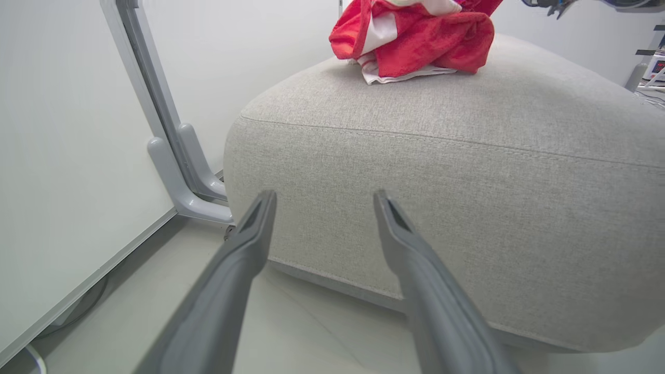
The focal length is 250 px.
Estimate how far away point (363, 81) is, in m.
0.329
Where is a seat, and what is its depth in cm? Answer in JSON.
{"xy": [467, 182], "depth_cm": 23.2}
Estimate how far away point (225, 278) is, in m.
0.068
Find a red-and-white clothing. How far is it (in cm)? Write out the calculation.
Pixel: (415, 36)
Edges: (330, 42), (492, 42)
Span in pixels = 492 - 330 = 162 px
True span ≈ 20.0 cm
Depth = focal length × true span / span in pixels = 250 × 20.0 / 162 = 30.9 cm
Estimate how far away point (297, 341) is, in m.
0.408
